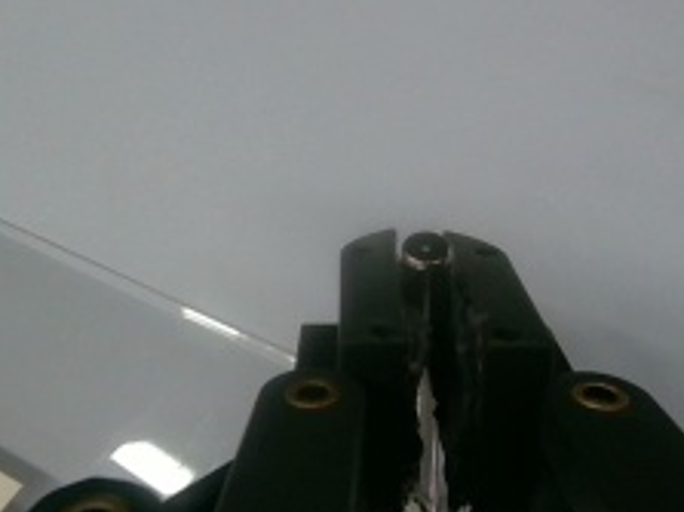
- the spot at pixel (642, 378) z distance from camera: 13.4 cm.
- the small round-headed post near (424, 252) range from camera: 9.9 cm.
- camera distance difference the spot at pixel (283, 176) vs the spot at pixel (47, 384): 2.5 cm.
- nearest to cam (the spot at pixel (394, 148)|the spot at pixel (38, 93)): The spot at pixel (394, 148).
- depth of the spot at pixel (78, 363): 16.5 cm.
